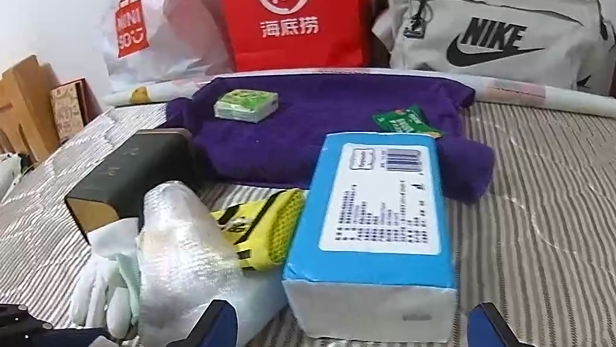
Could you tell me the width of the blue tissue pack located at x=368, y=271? 0.085 meters
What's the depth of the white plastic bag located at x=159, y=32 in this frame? 0.491 meters
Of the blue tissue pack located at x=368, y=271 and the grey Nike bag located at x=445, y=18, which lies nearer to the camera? The blue tissue pack
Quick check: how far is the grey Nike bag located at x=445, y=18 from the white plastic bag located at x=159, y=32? 0.445 meters
